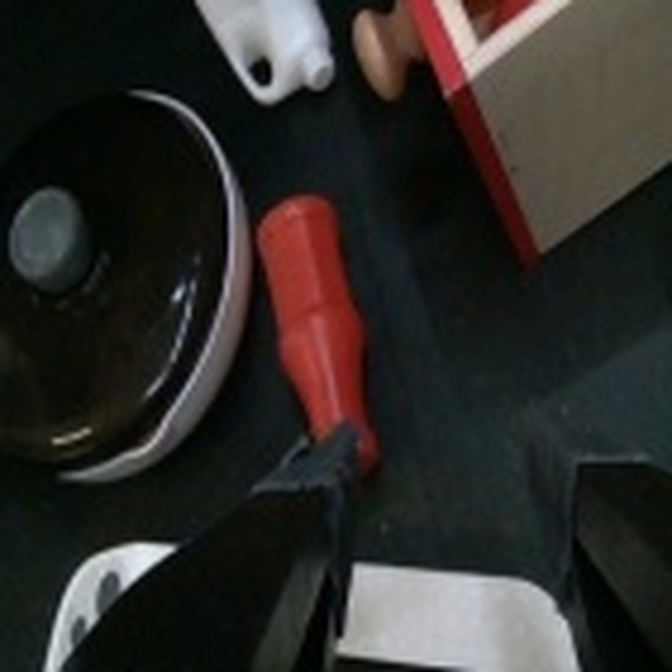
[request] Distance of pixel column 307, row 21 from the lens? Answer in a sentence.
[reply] The distance from the camera to pixel column 307, row 21 is 29 cm.
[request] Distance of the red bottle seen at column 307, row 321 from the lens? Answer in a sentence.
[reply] The distance from the camera to the red bottle seen at column 307, row 321 is 25 cm.
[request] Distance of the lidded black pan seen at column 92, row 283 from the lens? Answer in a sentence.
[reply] The distance from the camera to the lidded black pan seen at column 92, row 283 is 26 cm.
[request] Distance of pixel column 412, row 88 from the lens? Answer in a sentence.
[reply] The distance from the camera to pixel column 412, row 88 is 29 cm.
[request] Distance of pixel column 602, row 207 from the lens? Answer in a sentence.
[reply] The distance from the camera to pixel column 602, row 207 is 24 cm.
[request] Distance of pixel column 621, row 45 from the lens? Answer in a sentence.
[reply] The distance from the camera to pixel column 621, row 45 is 19 cm.
